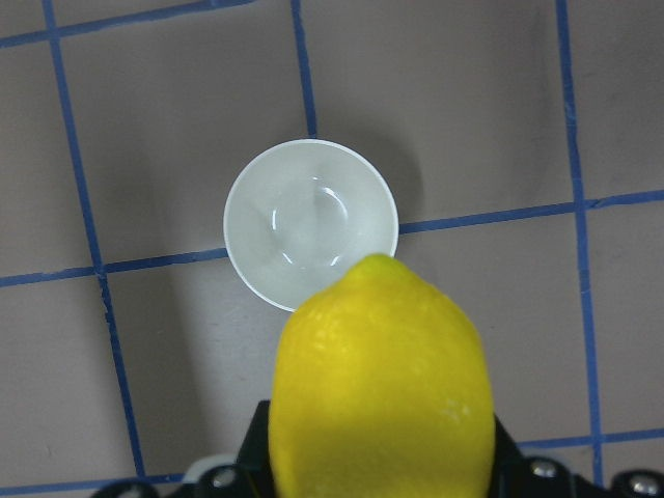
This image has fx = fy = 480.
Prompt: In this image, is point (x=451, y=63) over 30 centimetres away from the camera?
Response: Yes

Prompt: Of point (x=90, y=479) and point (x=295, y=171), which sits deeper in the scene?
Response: Point (x=90, y=479)

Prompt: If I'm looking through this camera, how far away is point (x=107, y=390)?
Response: 52.1 centimetres

